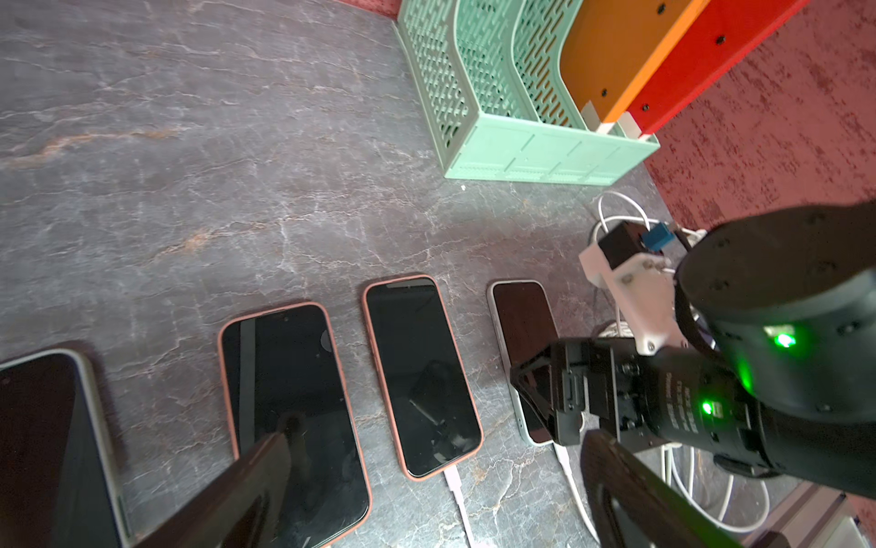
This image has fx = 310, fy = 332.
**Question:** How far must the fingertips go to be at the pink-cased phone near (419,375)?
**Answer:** 17.1 cm

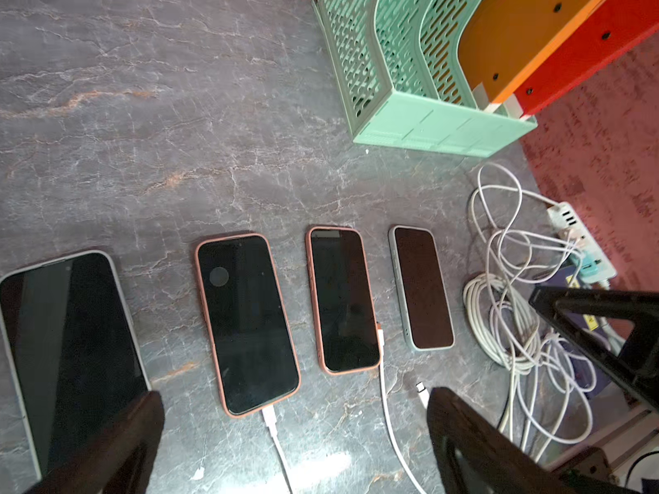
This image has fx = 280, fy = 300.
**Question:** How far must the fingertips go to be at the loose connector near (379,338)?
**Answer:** 24.6 cm

